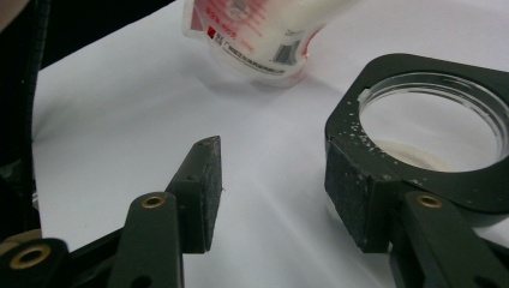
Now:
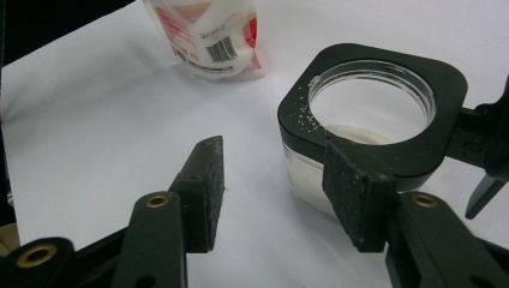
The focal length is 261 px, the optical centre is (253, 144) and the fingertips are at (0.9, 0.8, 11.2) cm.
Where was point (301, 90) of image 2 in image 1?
[351, 106]
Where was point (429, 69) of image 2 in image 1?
[504, 83]
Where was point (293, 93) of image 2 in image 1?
[341, 108]
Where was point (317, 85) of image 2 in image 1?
[366, 99]
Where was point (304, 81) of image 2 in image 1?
[353, 94]
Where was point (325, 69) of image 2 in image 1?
[376, 81]
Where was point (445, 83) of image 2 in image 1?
out of view
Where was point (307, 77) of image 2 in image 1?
[357, 90]
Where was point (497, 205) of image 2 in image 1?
out of view
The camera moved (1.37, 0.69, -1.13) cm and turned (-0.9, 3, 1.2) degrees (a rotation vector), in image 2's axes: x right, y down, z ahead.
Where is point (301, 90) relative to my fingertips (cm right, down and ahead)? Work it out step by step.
In image 1: (351, 106)
Lens distortion: small
Without the rotation = (351, 106) rotated by (0.9, -3, -1.2) degrees = (335, 101)
Parallax in x = 335 - 301 = 34 px
Pixels from centre = 335 - 253 = 82 px
Depth = (focal length · move right - pixels from centre · move ahead) / parallax = (261 · 1.37 - 82 · (-1.13)) / 34 = (357.57 - (-92.66)) / 34 = 450.23 / 34 = 13.2 cm
Right of the camera = (x - centre x) · depth / focal length = (301 - 253) · 13.2 / 261 = 2.4 cm
Down from the camera = (y - centre y) · depth / focal length = (90 - 144) · 13.2 / 261 = -2.7 cm
Offset = (right, down, depth) - fingertips = (2.4, -2.7, 13.2) - (0.9, 0.8, 11.2) = (1.5, -3.5, 2.0) cm
Between the fingers? no
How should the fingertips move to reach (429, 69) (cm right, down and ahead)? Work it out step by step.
In image 1: (504, 83)
Lens distortion: small
Without the rotation = (504, 83) rotated by (0.9, -3, -1.2) degrees = (479, 77)
Parallax in x = 479 - 429 = 50 px
Pixels from centre = 479 - 253 = 226 px
Depth = (focal length · move right - pixels from centre · move ahead) / parallax = (261 · 1.37 - 226 · (-1.13)) / 50 = (357.57 - (-255.38)) / 50 = 612.95 / 50 = 12.3 cm
Right of the camera = (x - centre x) · depth / focal length = (429 - 253) · 12.3 / 261 = 8.3 cm
Down from the camera = (y - centre y) · depth / focal length = (69 - 144) · 12.3 / 261 = -3.5 cm
Offset = (right, down, depth) - fingertips = (8.3, -3.5, 12.3) - (0.9, 0.8, 11.2) = (7.4, -4.3, 1.1) cm
Between the fingers? no
